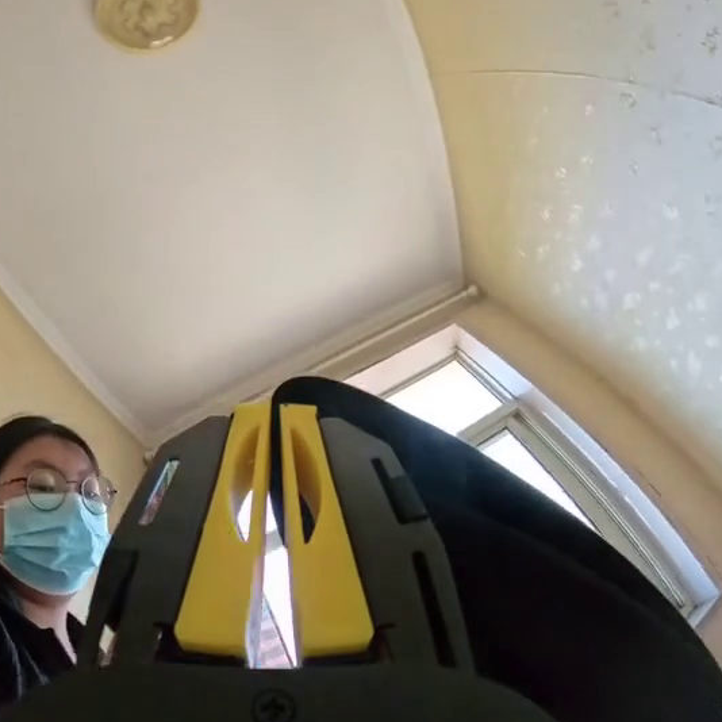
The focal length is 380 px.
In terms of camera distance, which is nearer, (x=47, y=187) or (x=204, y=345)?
(x=47, y=187)

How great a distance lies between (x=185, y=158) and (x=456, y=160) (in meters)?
1.371

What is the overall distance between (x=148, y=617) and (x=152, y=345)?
219.5 centimetres

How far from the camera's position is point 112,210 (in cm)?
140.7

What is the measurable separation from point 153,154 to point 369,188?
1065 millimetres

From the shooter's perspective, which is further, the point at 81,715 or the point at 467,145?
the point at 467,145

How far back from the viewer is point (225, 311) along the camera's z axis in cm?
201.0

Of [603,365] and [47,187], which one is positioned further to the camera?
[603,365]

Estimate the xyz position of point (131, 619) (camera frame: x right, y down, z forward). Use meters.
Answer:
(-0.039, 0.045, 0.048)

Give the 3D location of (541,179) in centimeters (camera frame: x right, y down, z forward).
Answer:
(81.7, -80.0, 152.3)

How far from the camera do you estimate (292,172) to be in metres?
1.684

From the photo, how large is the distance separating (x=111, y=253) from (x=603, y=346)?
2392 millimetres

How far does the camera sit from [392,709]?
0.039 meters

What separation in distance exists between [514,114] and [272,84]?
1010 mm

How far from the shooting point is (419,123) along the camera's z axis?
1.779 m

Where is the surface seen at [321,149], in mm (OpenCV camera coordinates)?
(-145, -1003, 1665)

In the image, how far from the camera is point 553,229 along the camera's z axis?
1.638 meters

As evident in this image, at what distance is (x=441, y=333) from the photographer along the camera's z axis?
2.478 m

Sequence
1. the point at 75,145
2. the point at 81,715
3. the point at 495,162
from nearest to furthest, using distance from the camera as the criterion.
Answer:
the point at 81,715 < the point at 75,145 < the point at 495,162

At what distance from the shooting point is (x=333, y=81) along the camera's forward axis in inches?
57.96

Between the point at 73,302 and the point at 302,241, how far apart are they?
124.0cm

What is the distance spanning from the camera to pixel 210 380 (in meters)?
2.248

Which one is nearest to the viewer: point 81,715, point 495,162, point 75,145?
point 81,715
